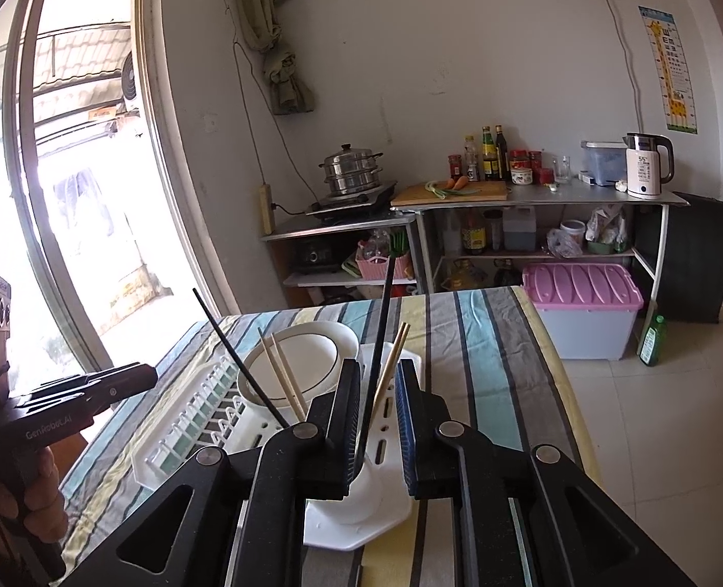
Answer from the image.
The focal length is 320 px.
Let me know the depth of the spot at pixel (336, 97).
4.7 ft

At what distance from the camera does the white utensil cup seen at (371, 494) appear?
0.7 ft

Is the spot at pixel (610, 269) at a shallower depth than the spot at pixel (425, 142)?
yes

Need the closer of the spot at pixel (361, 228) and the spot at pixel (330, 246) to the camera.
the spot at pixel (361, 228)

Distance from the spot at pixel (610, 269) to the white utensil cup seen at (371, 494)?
4.8 ft

